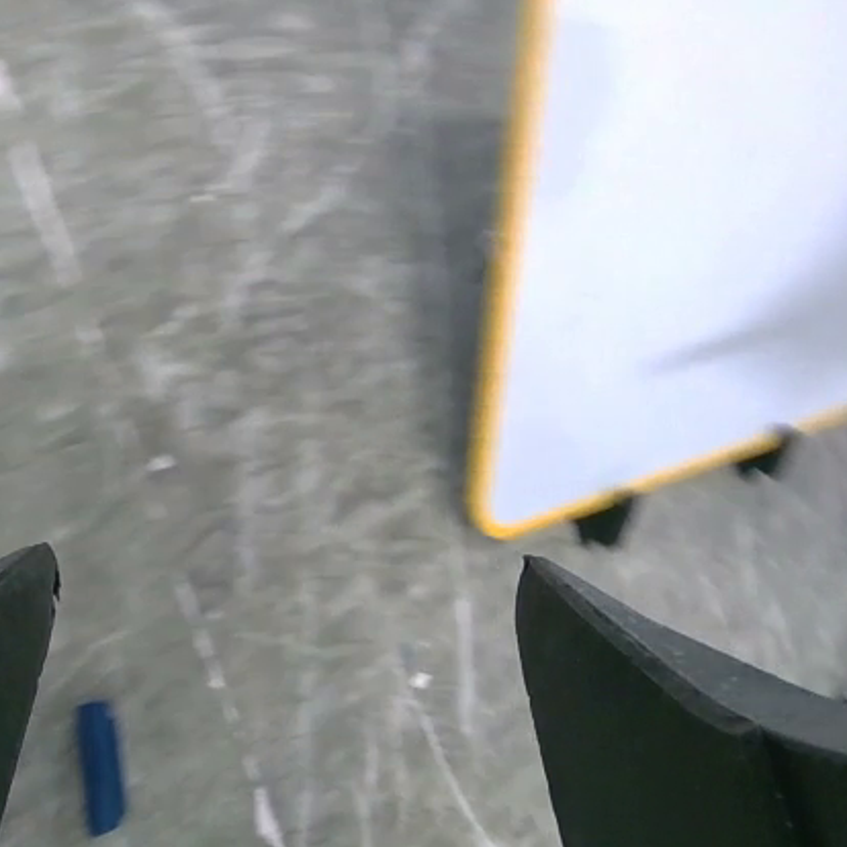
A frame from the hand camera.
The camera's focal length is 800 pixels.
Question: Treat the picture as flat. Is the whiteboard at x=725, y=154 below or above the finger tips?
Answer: above

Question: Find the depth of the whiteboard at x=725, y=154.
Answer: 13.3 inches

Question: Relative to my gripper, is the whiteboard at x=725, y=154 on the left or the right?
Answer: right

